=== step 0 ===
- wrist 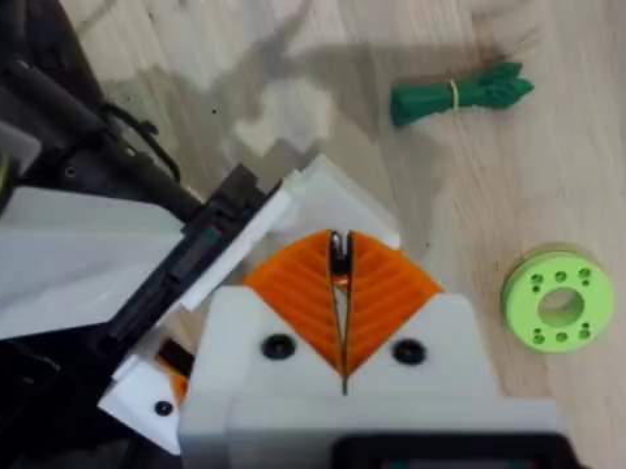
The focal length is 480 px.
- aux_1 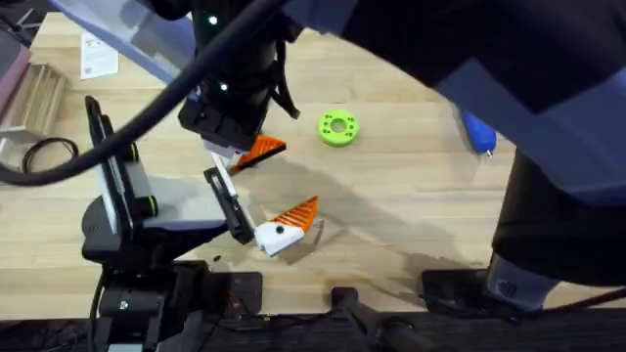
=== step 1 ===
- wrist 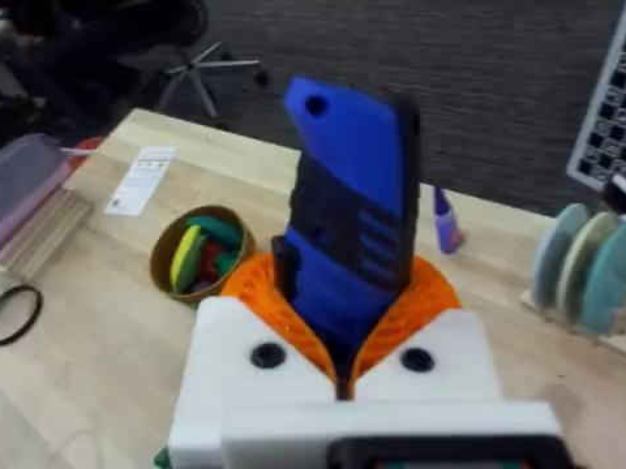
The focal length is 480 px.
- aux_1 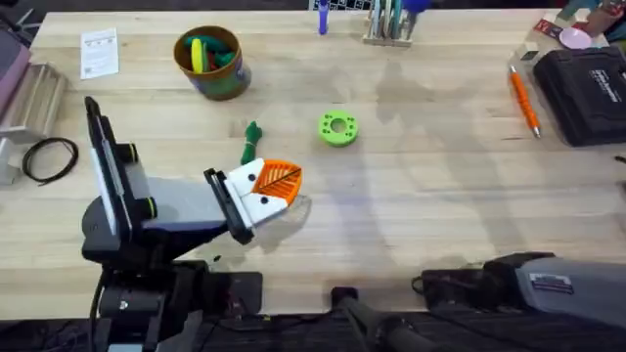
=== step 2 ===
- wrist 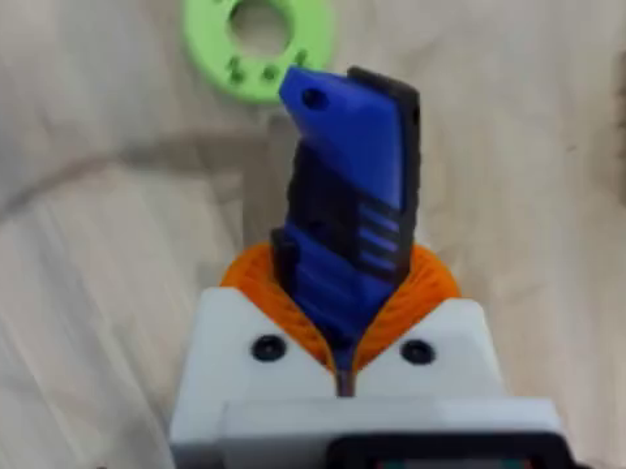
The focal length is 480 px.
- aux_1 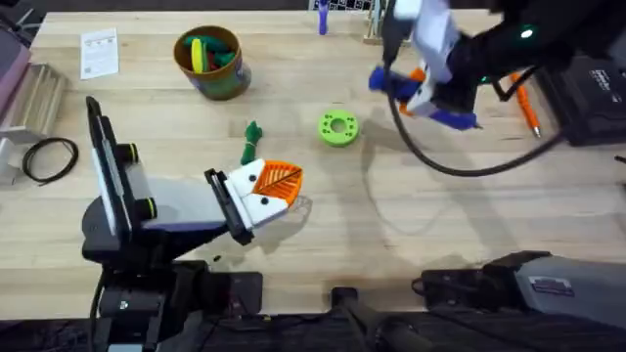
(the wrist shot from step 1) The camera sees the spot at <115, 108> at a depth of 242 centimeters.
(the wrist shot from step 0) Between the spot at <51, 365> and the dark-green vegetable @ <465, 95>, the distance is 156 centimeters.
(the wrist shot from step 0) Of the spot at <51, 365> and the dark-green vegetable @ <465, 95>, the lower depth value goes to the dark-green vegetable @ <465, 95>.
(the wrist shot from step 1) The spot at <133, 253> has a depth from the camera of 79 centimeters.
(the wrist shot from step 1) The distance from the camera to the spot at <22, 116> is 240 centimeters.
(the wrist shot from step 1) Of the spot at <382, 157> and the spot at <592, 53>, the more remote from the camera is the spot at <592, 53>.
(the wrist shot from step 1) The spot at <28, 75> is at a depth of 206 centimeters.
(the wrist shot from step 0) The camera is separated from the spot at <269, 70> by 37 centimeters.
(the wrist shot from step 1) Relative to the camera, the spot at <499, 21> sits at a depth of 224 centimeters.
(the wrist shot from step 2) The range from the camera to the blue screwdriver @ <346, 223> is 17 centimeters.
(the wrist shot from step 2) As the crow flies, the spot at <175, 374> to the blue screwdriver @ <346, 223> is 22 centimeters.
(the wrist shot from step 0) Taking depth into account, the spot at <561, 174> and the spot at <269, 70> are 25 centimeters apart.
